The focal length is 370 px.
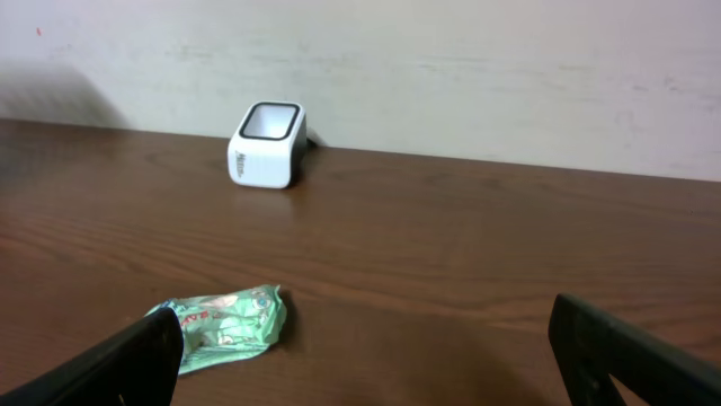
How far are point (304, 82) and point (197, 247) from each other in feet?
1.072

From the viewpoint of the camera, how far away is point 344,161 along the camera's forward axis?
0.588 m

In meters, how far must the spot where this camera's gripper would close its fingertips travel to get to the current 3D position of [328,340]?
0.215

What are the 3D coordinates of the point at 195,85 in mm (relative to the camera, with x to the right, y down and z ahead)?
(-280, -201, 629)

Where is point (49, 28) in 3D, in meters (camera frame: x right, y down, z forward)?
(-0.532, -0.298, 0.626)

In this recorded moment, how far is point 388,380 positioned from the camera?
0.264 metres

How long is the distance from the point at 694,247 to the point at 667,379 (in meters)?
0.479

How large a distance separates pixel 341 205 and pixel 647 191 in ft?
1.452

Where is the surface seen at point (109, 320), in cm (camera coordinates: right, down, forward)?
(-20.9, 10.1, 30.6)

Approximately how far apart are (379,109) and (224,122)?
28.0cm

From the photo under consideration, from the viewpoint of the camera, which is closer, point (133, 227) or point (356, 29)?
point (133, 227)

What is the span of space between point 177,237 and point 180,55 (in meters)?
0.360

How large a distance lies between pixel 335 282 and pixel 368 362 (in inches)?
3.62

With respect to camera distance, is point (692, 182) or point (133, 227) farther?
point (692, 182)

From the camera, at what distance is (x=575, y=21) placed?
48.7 centimetres

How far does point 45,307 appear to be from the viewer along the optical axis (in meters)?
0.317

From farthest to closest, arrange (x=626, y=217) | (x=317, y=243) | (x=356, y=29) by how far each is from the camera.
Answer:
(x=356, y=29) > (x=626, y=217) > (x=317, y=243)

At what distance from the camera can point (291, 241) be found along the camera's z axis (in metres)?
0.405

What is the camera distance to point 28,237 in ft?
1.318

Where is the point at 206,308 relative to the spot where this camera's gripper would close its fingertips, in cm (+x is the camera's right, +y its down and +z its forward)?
(-11.0, 4.3, 17.2)

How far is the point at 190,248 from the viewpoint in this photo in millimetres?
390

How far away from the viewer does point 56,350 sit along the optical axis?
281 millimetres

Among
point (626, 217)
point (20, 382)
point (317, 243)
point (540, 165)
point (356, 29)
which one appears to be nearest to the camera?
point (20, 382)

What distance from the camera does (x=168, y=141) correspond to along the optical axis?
2.130ft

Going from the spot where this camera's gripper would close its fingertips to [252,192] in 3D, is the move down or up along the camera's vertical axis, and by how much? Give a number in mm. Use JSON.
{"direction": "up", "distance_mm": 48}

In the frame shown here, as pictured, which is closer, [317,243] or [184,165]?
[317,243]

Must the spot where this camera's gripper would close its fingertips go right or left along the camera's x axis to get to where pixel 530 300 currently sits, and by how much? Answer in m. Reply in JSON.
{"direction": "right", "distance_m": 0.159}
